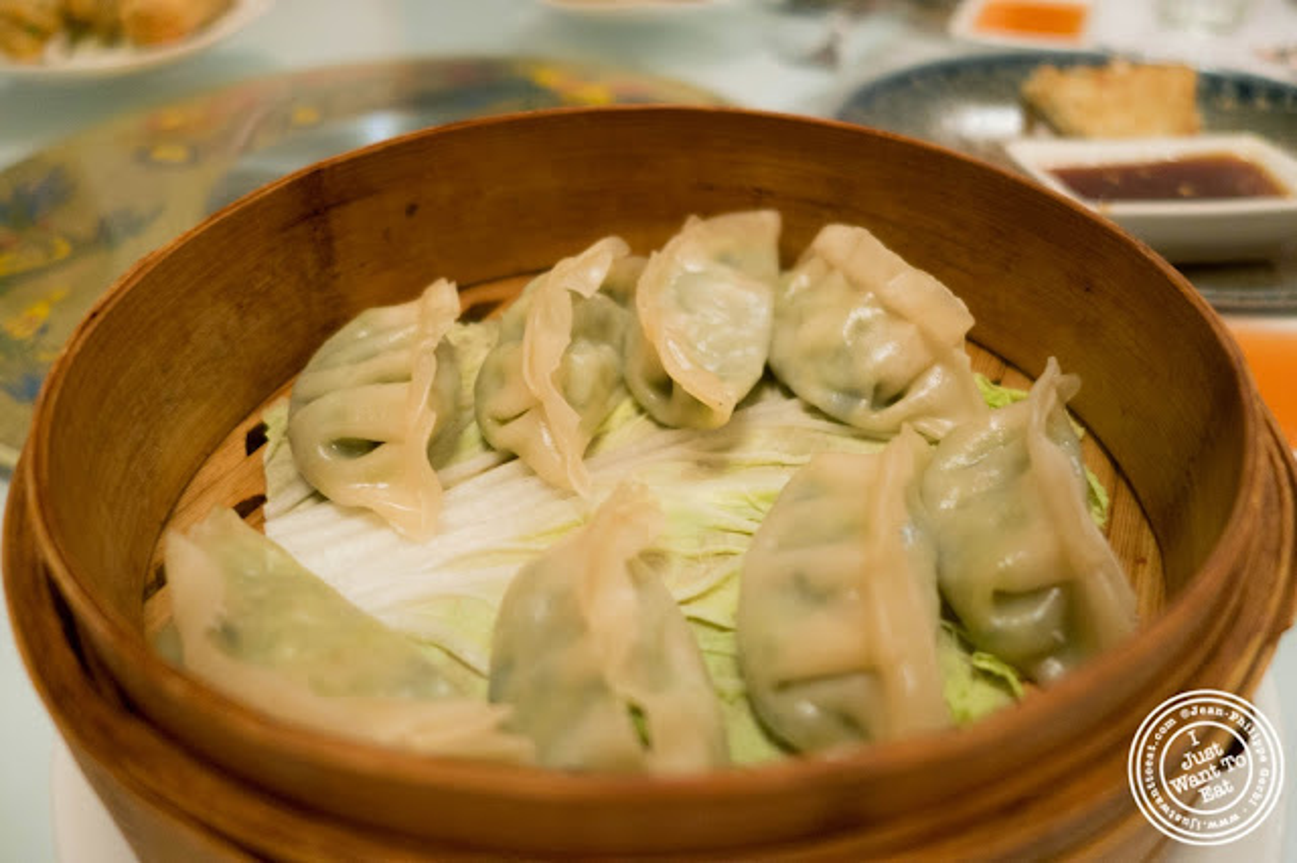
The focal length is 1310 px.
When the dark dipping sauce and the translucent dumpling wrapper at (317, 651) are compared by distance to the camera, the closer is the translucent dumpling wrapper.
When pixel (880, 19) and pixel (959, 493) are compared by distance to the camera, the closer is pixel (959, 493).
When pixel (463, 535) and pixel (604, 705) are compared by distance to the camera, the closer is pixel (604, 705).
The real-world distance between the dark dipping sauce at (1174, 179) and the translucent dumpling wrapper at (317, 651) is approximately 34.0 cm.
